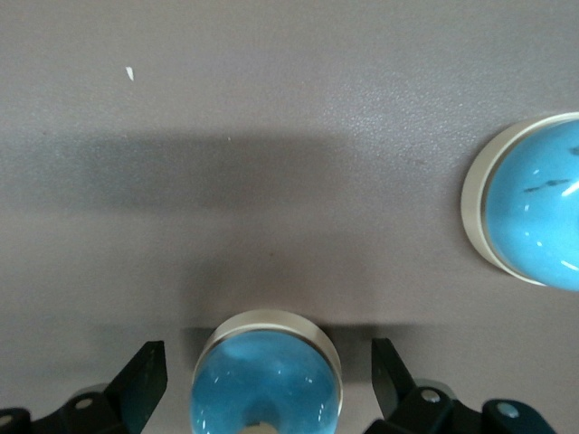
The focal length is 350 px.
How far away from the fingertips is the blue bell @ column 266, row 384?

about 1.7 in

